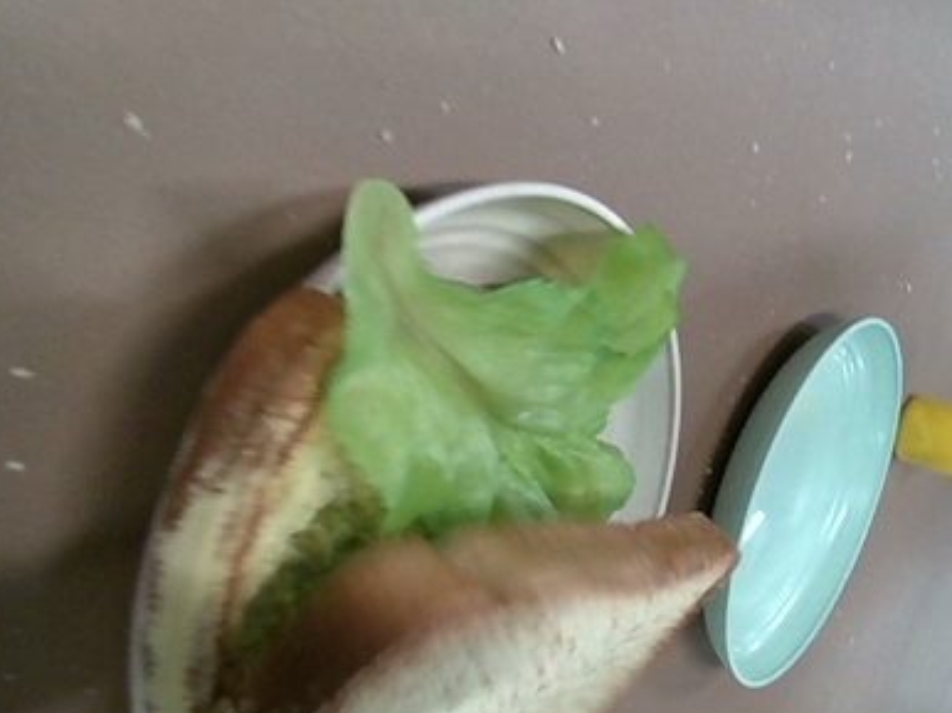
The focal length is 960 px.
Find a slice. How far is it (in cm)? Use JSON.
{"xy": [427, 694], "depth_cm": 17.5}
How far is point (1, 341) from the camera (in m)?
0.172
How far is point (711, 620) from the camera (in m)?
0.451
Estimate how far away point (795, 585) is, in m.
0.552
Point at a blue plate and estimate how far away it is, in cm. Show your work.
Position in the image: (812, 455)
Endpoints: (733, 674), (861, 322)
Span in pixels = √((861 - 733)² + (674 - 322)²) = 375 px
Actual span ≈ 19.2 cm
Depth = focal length × actual span / span in pixels = 960 × 19.2 / 375 = 49.2 cm
